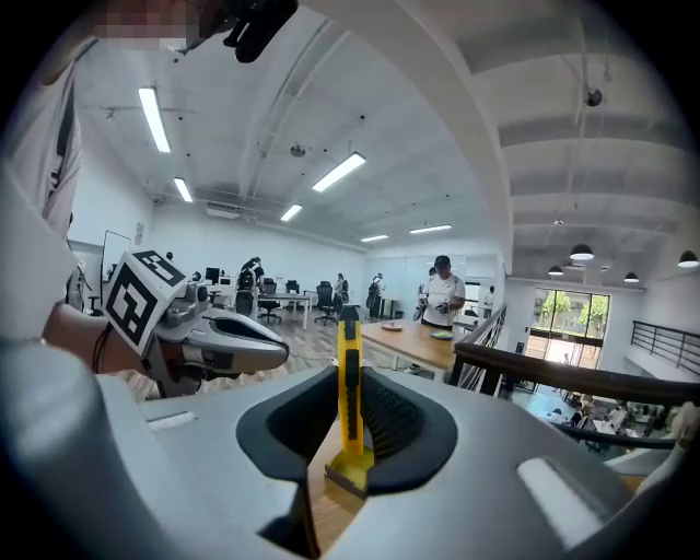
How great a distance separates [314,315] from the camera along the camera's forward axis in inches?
207.24

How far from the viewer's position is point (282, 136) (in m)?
2.19

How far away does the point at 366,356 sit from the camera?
273.4 centimetres

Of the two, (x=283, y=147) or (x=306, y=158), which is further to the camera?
(x=306, y=158)

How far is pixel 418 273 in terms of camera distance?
17.956 feet

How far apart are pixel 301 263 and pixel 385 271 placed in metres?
3.18

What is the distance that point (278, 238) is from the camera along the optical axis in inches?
211.83

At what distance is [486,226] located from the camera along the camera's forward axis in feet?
13.17

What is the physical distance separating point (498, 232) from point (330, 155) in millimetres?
3234

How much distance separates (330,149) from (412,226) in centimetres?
437.5

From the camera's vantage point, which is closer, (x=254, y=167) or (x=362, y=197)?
(x=254, y=167)

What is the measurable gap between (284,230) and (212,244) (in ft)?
7.81

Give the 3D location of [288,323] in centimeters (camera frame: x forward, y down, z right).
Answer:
(403.9, 100.5, -159.0)

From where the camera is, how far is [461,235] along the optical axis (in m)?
4.53

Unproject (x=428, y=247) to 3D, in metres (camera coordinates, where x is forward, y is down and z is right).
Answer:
(5.336, -1.259, 2.697)

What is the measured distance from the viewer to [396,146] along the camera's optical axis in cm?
237.4

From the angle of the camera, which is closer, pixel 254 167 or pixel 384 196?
pixel 254 167
